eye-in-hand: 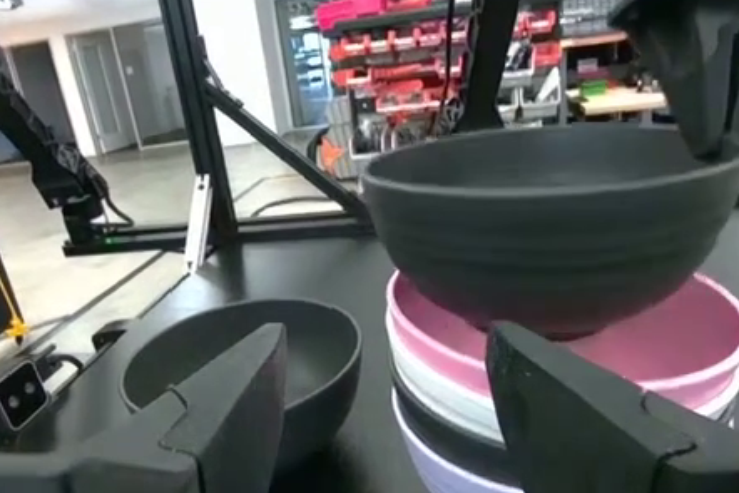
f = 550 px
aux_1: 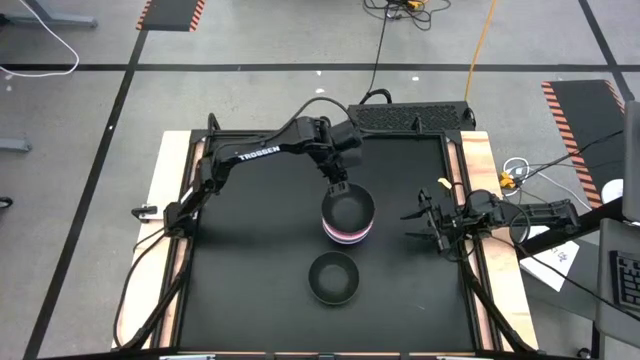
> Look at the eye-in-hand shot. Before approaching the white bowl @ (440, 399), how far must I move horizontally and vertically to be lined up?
1.2 inches right, then 2.8 inches down.
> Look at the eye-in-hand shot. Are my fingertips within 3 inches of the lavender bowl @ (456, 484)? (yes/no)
No.
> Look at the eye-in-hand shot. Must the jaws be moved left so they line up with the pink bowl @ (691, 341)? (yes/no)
No.
